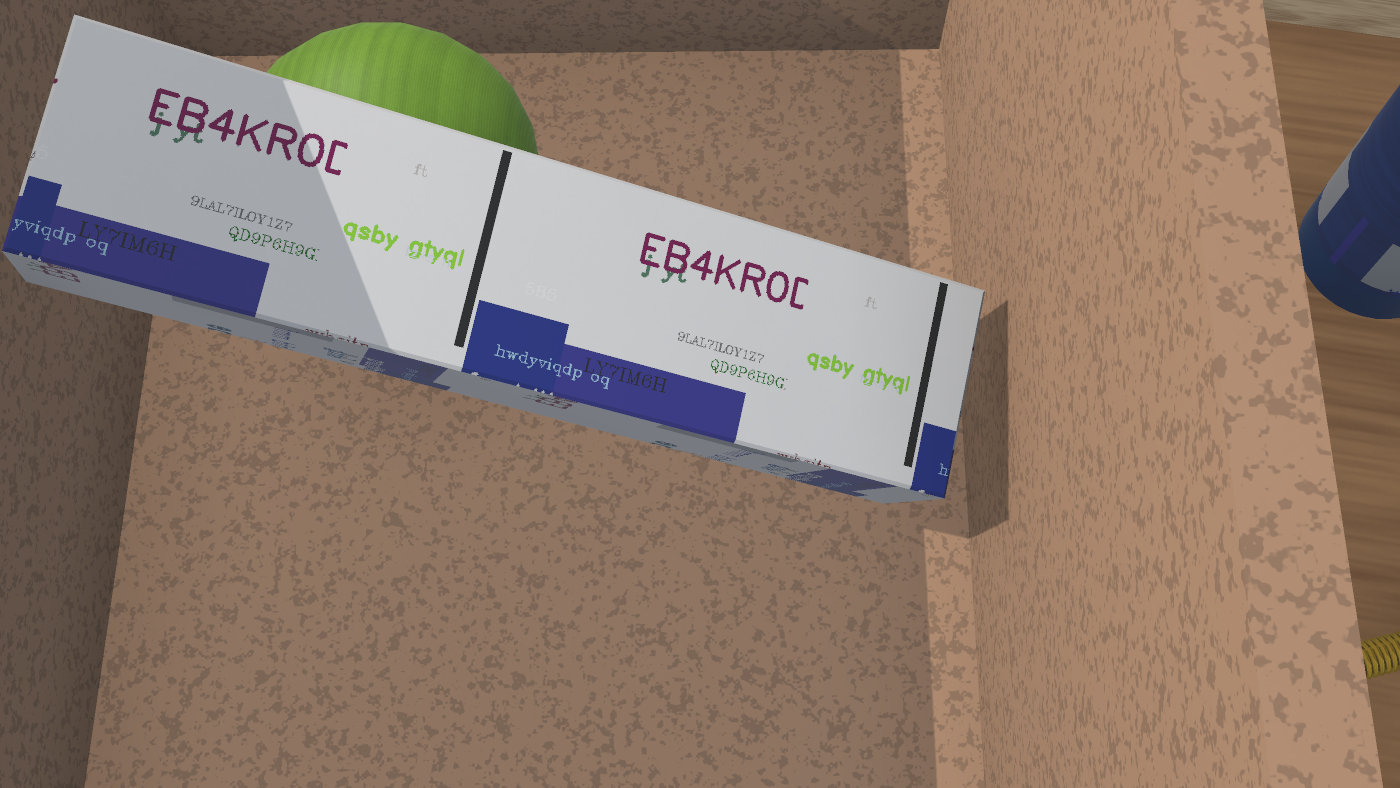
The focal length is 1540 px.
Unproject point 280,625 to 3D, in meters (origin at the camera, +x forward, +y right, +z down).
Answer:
(0.415, -0.113, 0.062)

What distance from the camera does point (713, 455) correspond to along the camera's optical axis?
1.182ft

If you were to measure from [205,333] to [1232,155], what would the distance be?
319mm

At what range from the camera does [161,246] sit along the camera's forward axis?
30.2 centimetres

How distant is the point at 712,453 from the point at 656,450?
75mm

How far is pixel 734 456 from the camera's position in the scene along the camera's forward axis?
354 millimetres

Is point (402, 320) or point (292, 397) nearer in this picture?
point (402, 320)

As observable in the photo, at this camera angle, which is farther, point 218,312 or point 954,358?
point 954,358

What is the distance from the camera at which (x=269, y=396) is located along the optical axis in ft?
1.440

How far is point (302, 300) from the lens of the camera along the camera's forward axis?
12.17 inches

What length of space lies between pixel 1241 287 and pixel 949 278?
0.241 metres

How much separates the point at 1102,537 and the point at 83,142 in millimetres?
207

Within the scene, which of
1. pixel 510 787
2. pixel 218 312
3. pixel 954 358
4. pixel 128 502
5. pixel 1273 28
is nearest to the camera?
pixel 218 312

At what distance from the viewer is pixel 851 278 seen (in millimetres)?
344

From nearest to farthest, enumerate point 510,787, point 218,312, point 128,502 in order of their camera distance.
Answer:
point 218,312
point 510,787
point 128,502

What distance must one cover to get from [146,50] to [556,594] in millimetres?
180

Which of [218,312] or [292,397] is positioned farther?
[292,397]

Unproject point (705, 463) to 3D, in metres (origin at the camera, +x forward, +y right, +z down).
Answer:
(0.429, 0.002, 0.019)

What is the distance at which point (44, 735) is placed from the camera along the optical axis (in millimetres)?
377

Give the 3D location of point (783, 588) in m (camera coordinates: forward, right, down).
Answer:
(0.415, 0.023, 0.053)

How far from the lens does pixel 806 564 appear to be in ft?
1.370

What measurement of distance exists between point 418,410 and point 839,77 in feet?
0.537

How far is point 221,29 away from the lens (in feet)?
1.533
